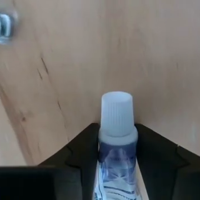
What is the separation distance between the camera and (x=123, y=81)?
0.101 metres

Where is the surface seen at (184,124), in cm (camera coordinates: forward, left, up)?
(10.8, -5.1, -1.5)

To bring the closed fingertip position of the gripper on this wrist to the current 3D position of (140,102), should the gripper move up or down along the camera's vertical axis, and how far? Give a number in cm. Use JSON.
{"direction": "up", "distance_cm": 1.9}

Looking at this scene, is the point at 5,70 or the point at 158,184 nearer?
the point at 158,184

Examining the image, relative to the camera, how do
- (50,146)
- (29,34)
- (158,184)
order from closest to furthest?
(158,184), (29,34), (50,146)

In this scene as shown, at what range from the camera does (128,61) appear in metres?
0.097

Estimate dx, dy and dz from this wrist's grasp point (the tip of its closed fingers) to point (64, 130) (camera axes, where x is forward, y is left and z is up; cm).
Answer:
(0.3, 3.3, 0.1)

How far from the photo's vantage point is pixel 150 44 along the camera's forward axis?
0.094m

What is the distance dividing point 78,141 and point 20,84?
51 mm

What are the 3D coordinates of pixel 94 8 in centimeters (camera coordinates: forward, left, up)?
(8.9, 0.3, 4.5)

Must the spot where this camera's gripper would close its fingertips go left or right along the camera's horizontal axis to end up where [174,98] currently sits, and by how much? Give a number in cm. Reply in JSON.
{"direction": "right", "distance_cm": 3.2}

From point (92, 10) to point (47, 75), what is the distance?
0.138 feet

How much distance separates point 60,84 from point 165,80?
5.9 cm

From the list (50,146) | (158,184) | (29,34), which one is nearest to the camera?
(158,184)

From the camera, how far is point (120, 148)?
0.284 feet

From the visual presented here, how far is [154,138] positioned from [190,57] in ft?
0.157

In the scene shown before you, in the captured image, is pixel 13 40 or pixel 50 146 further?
pixel 50 146

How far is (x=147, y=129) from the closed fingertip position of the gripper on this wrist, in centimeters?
2.2

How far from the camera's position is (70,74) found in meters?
0.101

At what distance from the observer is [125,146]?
0.285 ft

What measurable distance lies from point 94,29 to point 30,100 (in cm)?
5.5

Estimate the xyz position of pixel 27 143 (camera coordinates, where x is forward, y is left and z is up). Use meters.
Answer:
(0.117, 0.047, -0.029)

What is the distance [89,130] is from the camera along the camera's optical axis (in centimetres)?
9.4

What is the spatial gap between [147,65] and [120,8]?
32mm

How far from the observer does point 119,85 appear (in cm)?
10.2

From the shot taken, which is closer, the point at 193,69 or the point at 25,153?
the point at 193,69

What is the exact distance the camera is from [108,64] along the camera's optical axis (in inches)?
3.86
